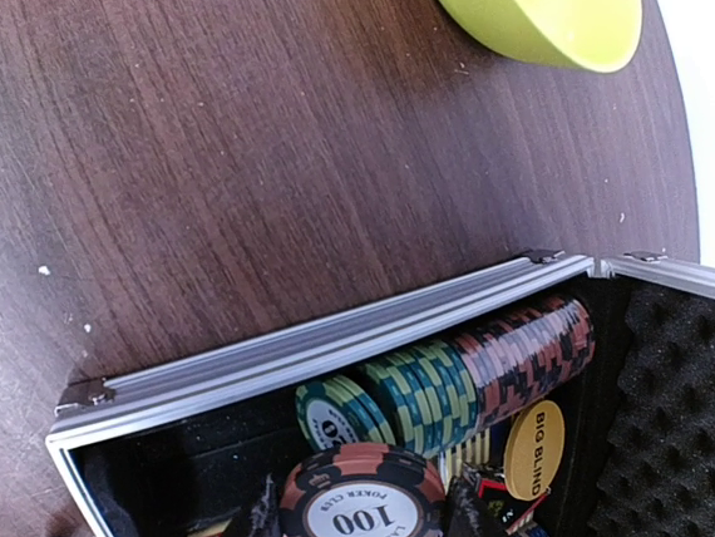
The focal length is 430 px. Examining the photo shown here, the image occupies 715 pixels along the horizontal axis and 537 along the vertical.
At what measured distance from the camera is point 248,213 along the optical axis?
128mm

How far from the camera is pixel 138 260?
0.114 m

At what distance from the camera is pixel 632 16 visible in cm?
13.5

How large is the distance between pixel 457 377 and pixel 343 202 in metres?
0.068

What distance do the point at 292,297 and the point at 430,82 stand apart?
96 mm

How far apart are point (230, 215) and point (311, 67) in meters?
0.055

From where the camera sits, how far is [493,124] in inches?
6.66

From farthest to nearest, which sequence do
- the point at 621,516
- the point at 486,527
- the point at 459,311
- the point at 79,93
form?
the point at 621,516, the point at 459,311, the point at 79,93, the point at 486,527

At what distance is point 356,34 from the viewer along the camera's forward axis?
13.4cm

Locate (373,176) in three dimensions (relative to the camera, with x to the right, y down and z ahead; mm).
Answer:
(5, -32, 146)

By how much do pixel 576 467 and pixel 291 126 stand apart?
0.670 feet

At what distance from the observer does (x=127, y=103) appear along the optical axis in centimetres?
10.4

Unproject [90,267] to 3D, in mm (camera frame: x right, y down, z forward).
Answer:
(-77, 0, 107)

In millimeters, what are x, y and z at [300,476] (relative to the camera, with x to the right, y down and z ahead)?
(-12, 44, 83)

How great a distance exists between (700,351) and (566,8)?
0.161m

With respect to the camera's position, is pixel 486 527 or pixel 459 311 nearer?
pixel 486 527

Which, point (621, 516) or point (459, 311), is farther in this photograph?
point (621, 516)

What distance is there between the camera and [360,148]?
14.2 cm

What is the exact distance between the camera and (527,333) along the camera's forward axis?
0.472 feet

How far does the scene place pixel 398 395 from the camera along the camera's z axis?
0.118m

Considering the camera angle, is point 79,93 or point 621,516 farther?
point 621,516

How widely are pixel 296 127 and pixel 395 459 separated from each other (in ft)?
0.332

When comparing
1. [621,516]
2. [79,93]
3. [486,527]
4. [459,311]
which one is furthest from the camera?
[621,516]
